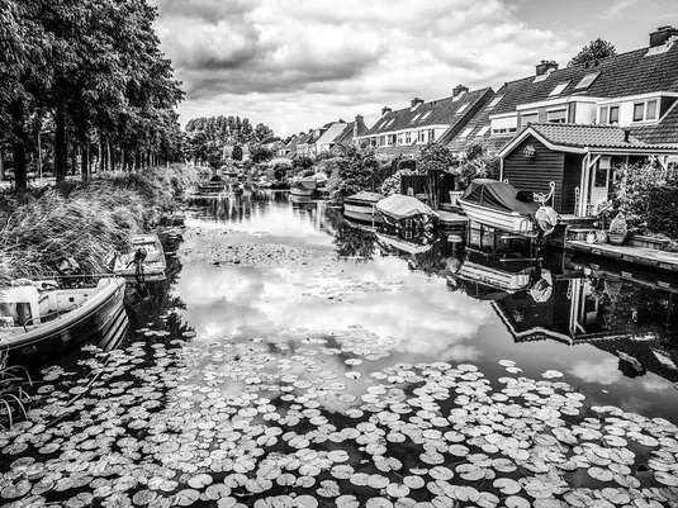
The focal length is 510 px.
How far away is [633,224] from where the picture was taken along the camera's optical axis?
1881 centimetres

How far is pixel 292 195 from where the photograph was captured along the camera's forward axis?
5066 cm

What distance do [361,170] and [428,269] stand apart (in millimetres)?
24372

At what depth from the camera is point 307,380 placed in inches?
299

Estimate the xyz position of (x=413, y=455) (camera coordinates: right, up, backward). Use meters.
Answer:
(0.81, -2.19, -5.61)

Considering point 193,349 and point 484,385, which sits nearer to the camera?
point 484,385

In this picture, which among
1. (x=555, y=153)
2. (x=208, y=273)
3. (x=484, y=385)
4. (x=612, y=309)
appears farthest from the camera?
(x=555, y=153)

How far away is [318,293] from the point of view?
1322cm

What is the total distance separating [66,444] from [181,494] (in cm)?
180

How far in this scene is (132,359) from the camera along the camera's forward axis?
8.39 m

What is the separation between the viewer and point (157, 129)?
36.1m

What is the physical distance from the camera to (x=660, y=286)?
14093 millimetres

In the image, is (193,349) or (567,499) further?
(193,349)

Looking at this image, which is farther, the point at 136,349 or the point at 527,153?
the point at 527,153

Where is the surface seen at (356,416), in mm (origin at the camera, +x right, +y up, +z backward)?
(222, -2039, -6475)

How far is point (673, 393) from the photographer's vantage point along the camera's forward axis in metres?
7.50

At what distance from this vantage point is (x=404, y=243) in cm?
2232

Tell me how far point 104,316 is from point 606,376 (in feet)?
28.8

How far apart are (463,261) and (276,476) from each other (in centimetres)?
1434

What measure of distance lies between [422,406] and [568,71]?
35854 millimetres

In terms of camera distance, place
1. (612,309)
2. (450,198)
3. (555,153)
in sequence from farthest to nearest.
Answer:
(450,198) → (555,153) → (612,309)

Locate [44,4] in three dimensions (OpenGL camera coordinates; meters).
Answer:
(-8.77, 7.45, -15.17)

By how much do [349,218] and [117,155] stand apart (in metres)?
30.0
